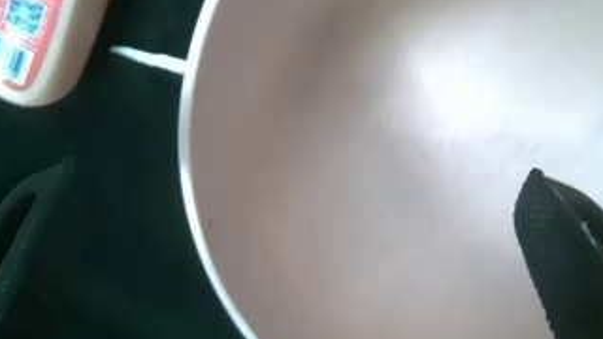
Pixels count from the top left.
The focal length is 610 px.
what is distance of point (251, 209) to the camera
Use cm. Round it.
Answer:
Approximately 16 cm.
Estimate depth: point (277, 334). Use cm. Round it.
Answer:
Approximately 15 cm.
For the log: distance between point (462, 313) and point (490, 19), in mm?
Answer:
Approximately 86 mm.
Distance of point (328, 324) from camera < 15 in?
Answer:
Yes.
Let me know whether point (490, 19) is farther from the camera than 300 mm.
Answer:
No.
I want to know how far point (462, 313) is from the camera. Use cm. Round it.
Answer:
Approximately 19 cm.
